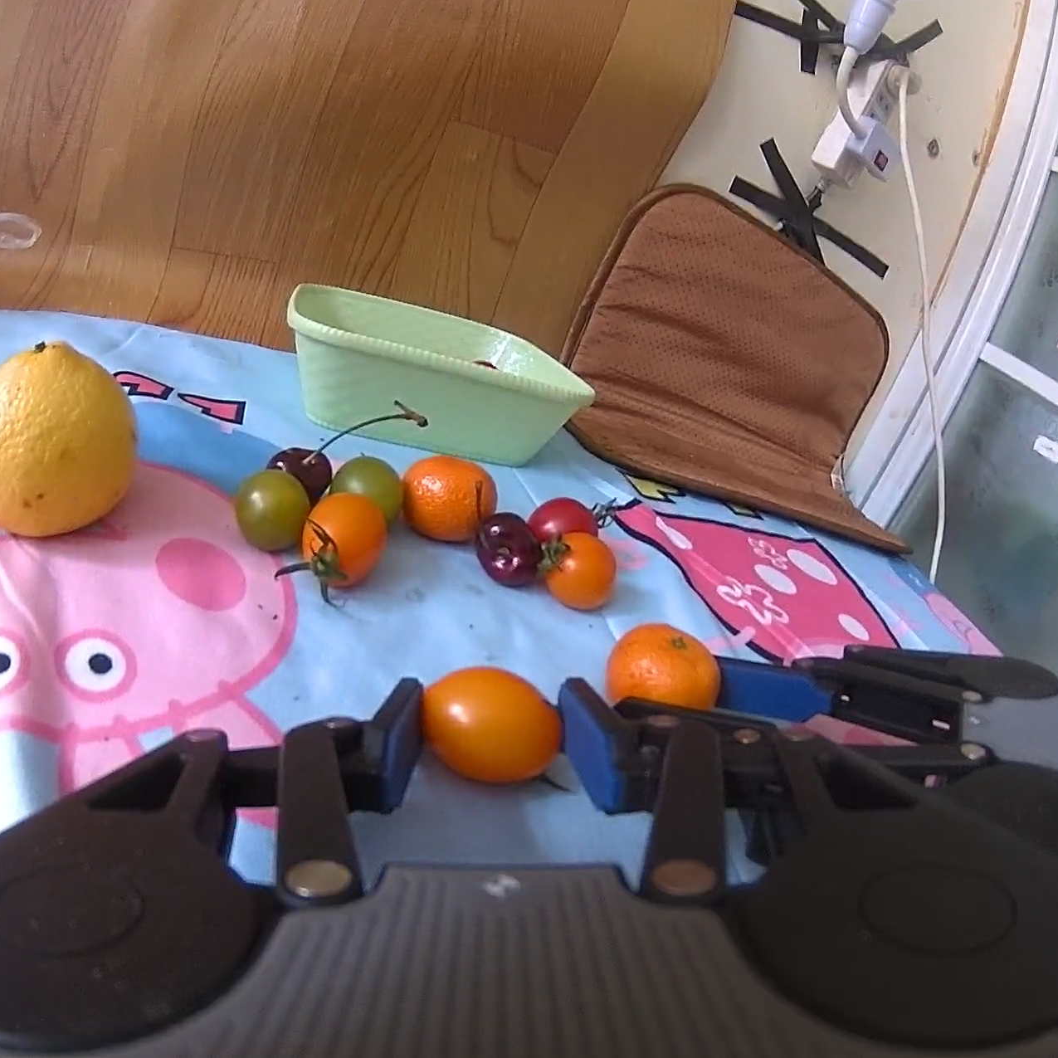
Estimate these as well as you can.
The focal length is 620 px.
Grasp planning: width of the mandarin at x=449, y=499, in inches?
1.4

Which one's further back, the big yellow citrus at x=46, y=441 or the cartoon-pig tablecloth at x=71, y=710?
big yellow citrus

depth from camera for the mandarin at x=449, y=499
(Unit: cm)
23.2

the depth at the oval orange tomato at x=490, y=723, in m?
0.136

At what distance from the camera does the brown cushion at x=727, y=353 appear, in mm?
525

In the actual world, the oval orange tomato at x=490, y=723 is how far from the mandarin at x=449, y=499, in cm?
11.4

